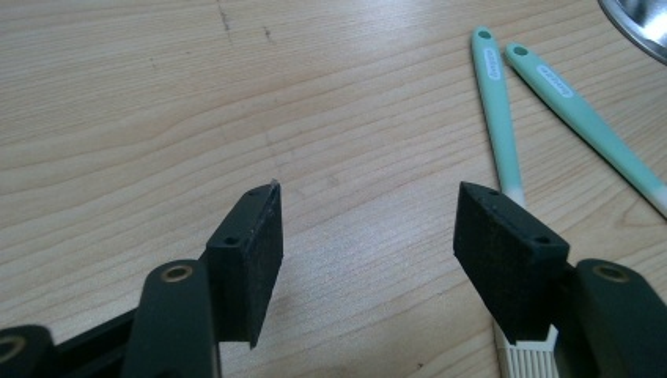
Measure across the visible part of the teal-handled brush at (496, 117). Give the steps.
Real size ≈ 1.3 cm
Endpoints: (485, 120), (511, 115)
Apparent size = √((511 − 485)² + (120 − 115)²) = 26 px
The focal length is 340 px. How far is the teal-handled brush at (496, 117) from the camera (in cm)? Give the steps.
Depth = focal length × real size ÷ apparent size = 340 × 1.3 ÷ 26 = 17.0 cm
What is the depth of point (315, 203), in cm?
14.8
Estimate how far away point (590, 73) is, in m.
0.20
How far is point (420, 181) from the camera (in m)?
0.16
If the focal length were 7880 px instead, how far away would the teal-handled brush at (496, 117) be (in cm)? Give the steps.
Depth = focal length × real size ÷ apparent size = 7880 × 1.3 ÷ 26 = 394.0 cm
